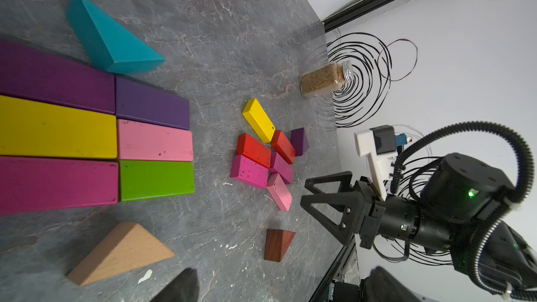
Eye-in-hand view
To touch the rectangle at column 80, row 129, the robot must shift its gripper 13.2 cm left, 4.8 cm up and 6.3 cm forward.
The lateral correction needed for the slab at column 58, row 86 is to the left.
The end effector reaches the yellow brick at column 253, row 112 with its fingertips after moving 4.1 cm left, 1.9 cm up and 22.6 cm forward.
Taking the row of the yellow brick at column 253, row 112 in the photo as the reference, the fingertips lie below it.
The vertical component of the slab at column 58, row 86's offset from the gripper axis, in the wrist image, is 7.2 cm up.
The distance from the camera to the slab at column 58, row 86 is 12.4 cm.
